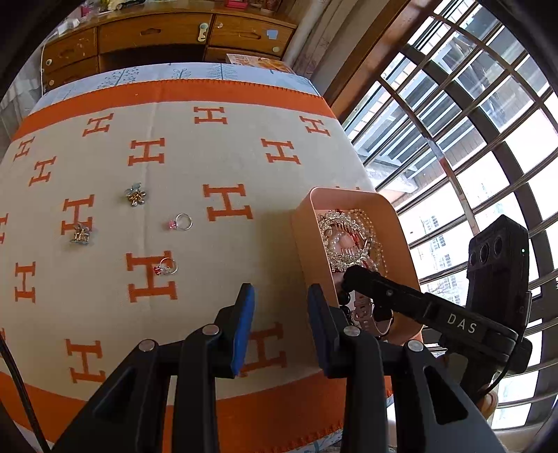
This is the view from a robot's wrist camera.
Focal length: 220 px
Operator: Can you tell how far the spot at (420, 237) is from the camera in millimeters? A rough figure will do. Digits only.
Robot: 551
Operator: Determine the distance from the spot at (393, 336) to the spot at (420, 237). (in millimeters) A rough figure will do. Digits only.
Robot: 470
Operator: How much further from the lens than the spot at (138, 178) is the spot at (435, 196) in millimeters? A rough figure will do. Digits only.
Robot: 294
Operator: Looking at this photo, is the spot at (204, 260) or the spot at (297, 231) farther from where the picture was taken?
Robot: spot at (297, 231)
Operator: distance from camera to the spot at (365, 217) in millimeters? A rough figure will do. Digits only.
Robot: 272
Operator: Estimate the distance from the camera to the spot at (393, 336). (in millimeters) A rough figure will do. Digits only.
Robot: 206
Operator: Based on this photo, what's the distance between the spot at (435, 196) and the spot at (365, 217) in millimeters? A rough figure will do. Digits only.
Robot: 404
